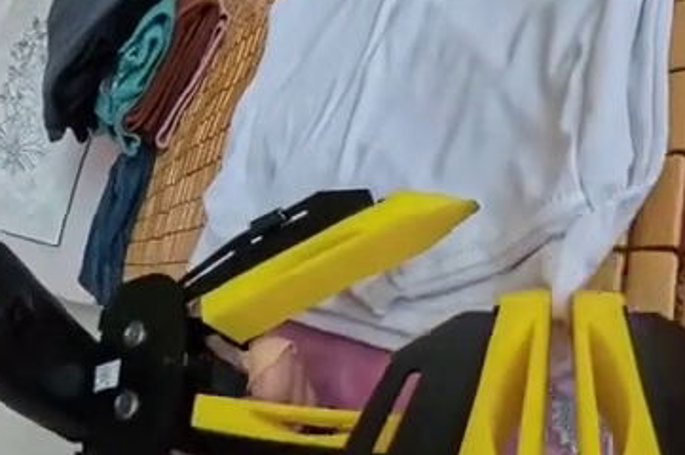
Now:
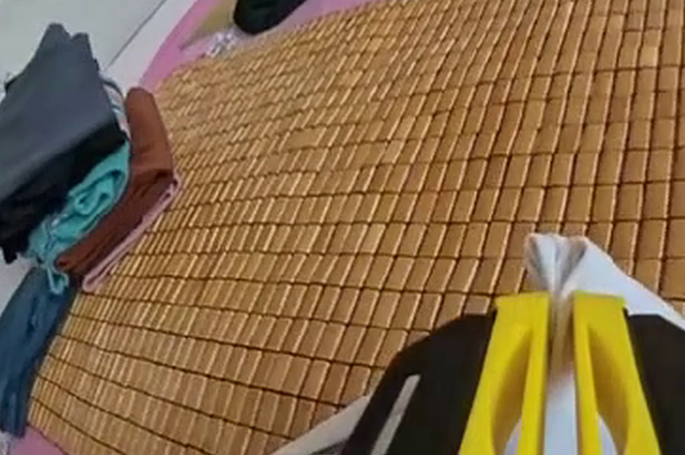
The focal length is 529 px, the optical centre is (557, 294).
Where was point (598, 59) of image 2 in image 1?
out of view
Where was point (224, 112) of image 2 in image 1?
out of view
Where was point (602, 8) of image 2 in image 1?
out of view
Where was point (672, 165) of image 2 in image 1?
out of view
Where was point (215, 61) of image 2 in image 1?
out of view
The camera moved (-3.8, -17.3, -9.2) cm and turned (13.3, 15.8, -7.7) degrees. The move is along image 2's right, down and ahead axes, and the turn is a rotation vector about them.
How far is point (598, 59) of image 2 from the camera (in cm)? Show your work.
Match in image 1: out of view, so can't triangulate
Estimated depth ≈ 52.6 cm
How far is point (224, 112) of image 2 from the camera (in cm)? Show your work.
Match in image 1: out of view, so can't triangulate
Estimated depth ≈ 73.2 cm
